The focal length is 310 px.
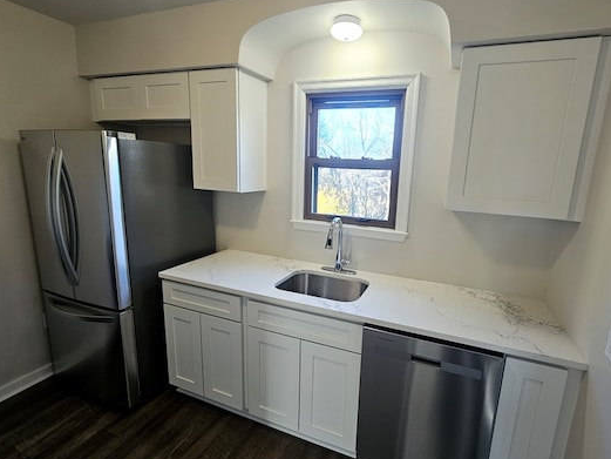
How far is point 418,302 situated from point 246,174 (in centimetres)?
133

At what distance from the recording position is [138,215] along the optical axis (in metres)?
1.91

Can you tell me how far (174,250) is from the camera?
2.17m

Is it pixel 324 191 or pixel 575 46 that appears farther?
pixel 324 191

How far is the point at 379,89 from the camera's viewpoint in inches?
72.5

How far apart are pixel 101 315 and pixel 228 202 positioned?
109 centimetres

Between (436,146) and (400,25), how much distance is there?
70 cm

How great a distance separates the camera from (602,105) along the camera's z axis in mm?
1167

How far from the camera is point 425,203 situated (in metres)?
1.82

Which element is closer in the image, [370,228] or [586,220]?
[586,220]

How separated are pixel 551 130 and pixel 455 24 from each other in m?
0.64

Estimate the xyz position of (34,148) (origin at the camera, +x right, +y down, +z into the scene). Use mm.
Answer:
(-1568, -473, 1947)

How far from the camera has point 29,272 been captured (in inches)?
88.1

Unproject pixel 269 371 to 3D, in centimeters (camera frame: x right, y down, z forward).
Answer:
(-19, 80, 174)

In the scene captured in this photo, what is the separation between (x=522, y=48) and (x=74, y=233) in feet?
8.20

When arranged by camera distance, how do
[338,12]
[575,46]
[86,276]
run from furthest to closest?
1. [86,276]
2. [338,12]
3. [575,46]

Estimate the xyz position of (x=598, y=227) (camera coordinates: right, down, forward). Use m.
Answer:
(1.18, -0.01, 1.12)

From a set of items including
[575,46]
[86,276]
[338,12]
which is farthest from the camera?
[86,276]

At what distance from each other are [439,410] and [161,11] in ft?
8.88

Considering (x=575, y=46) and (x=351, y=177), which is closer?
(x=575, y=46)

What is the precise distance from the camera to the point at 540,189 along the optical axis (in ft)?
4.25

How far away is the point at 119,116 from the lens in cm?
237

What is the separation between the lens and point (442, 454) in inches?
52.6
